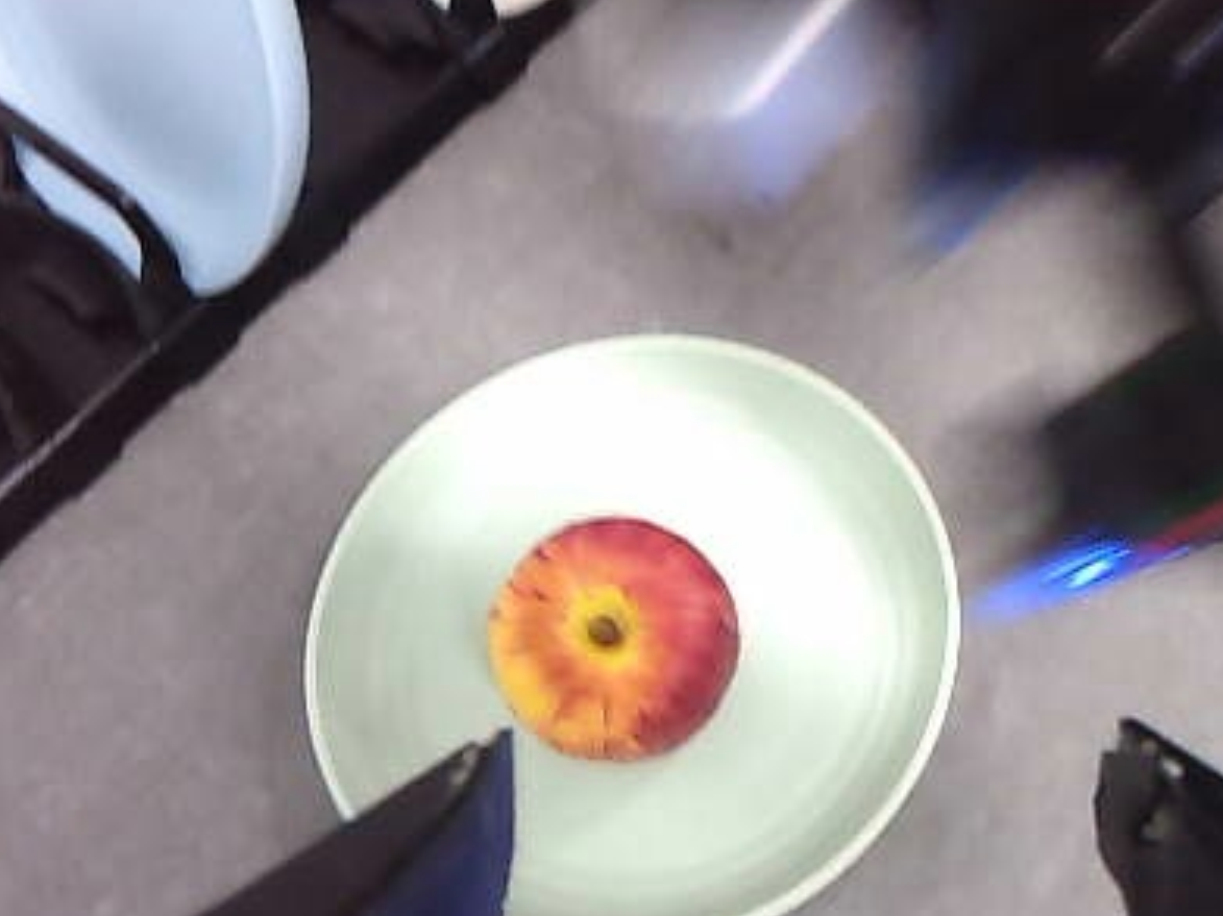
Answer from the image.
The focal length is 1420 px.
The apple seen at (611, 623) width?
7cm
